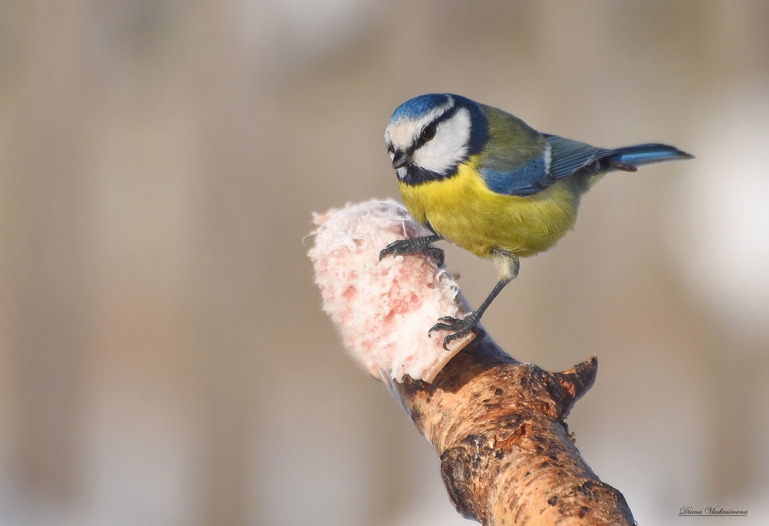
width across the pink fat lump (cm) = 3.6
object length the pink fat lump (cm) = 6.0
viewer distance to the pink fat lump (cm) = 33.0
